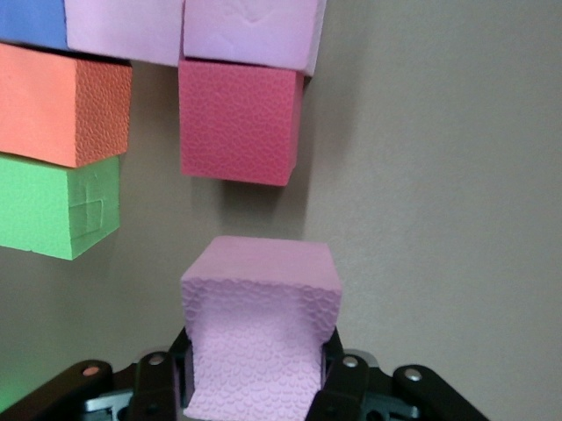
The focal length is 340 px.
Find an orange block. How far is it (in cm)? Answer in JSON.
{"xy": [65, 104], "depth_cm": 18.2}
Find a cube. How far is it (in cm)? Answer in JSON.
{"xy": [57, 210], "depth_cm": 20.4}
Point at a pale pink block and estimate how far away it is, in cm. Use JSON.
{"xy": [132, 30], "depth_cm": 16.7}
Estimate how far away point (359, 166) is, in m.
0.23
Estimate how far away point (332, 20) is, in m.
0.20
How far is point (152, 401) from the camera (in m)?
0.09
